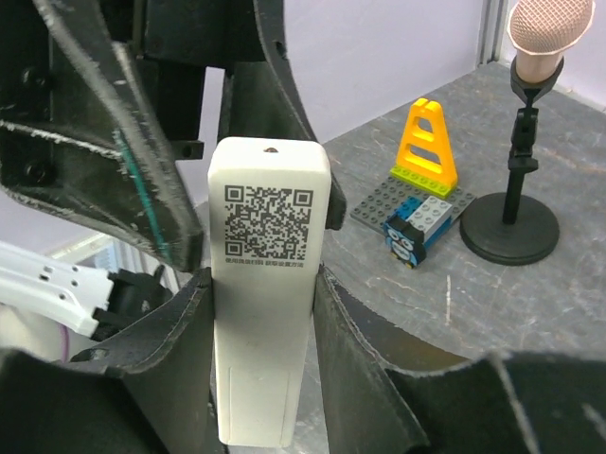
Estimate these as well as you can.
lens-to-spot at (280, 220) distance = 12 cm
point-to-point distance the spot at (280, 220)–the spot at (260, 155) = 2 cm
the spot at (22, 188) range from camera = 13 cm
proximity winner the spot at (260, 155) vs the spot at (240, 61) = the spot at (260, 155)
